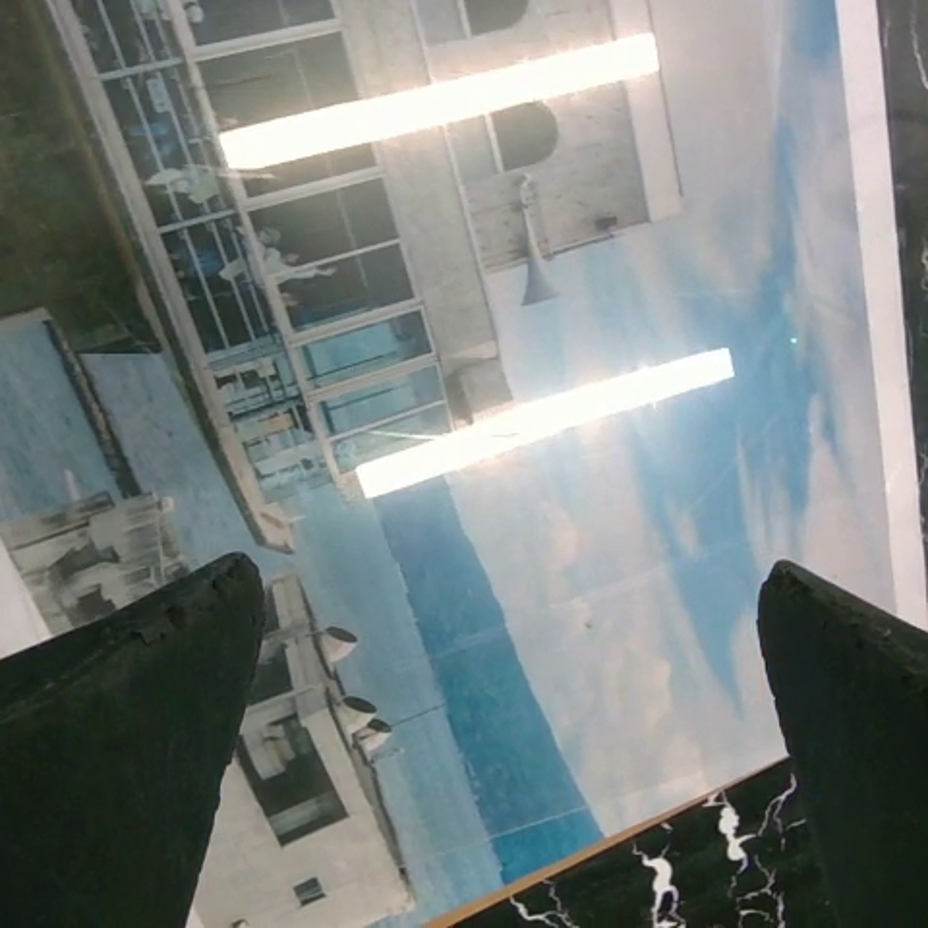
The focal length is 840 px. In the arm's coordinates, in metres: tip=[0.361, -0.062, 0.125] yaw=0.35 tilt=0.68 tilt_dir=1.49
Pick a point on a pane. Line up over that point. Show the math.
Pane: at (368, 348)
Spot straight below the gripper: (399, 443)
Offset right in the image ≈ -0.008 m
Offset up in the image ≈ 0.027 m
Image right, in the arm's axes = (cos(yaw), sin(yaw)) = (cos(0.35), sin(0.35)) = (0.939, 0.343)
Image up, in the arm's axes = (-sin(yaw), cos(yaw)) = (-0.343, 0.939)
Move = offset right * image right + offset up * image up = -0.008 * (0.939, 0.343) + 0.027 * (-0.343, 0.939) = (-0.017, 0.023) m
Target = tip + move = (0.361, -0.062) + (-0.017, 0.023) = (0.344, -0.039) m
Length of the move = sqrt((-0.017)^2 + 0.023^2) = 0.029 m
Lined up before moving (within 0.02 m)? 0.029 >= 0.02, so no
